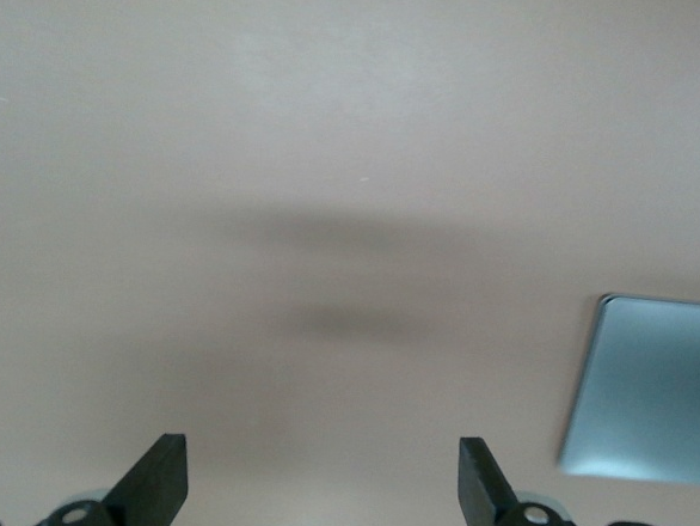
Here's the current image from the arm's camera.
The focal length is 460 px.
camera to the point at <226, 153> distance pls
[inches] Estimated at 16.6 inches.
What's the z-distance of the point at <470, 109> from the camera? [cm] Around 41.3 centimeters.
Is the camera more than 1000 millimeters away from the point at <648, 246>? No.
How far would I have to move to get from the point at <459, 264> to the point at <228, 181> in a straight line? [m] It's about 0.232 meters.
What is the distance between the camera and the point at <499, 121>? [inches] 16.4 inches from the camera.
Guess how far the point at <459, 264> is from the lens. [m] Depth: 0.450 meters.
